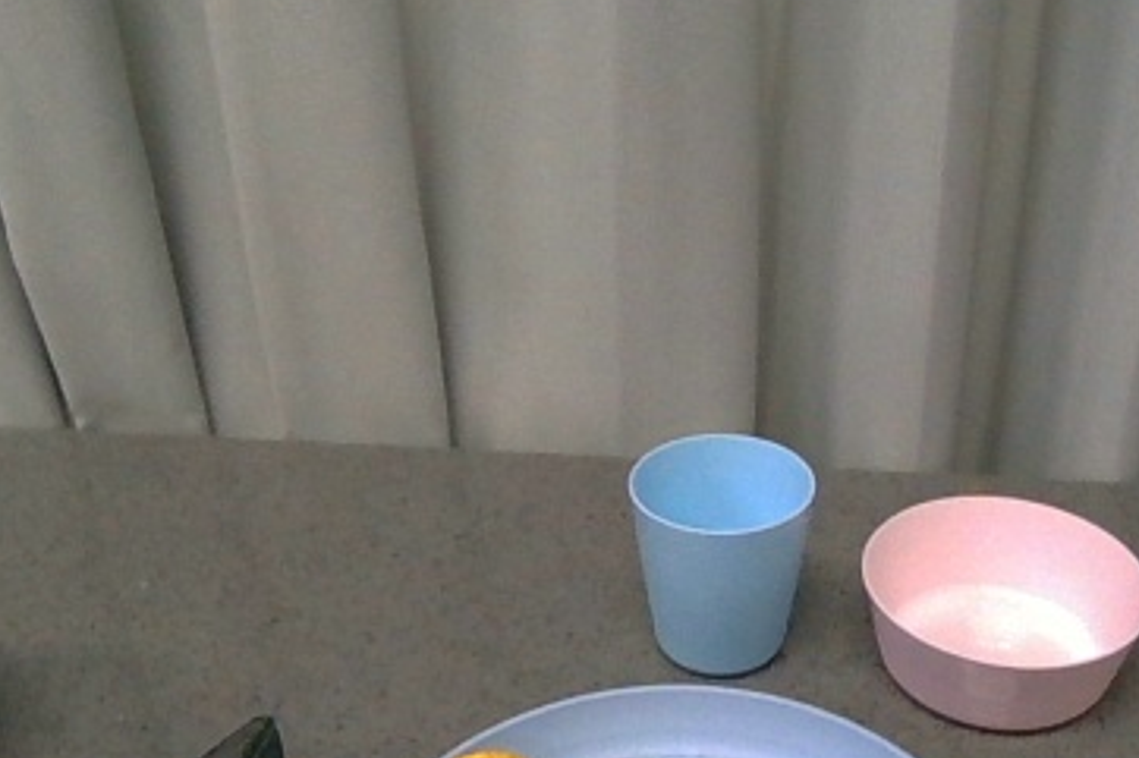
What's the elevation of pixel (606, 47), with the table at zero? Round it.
about 23 centimetres
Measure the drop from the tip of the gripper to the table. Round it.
about 28 centimetres
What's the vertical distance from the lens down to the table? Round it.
about 36 centimetres
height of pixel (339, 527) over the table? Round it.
about 0 centimetres
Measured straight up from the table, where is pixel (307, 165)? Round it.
about 17 centimetres
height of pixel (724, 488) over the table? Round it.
about 6 centimetres
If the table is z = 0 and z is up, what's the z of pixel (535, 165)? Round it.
about 17 centimetres
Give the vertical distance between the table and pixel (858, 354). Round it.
about 6 centimetres
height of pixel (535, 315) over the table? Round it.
about 8 centimetres
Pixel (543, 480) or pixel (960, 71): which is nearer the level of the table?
pixel (543, 480)
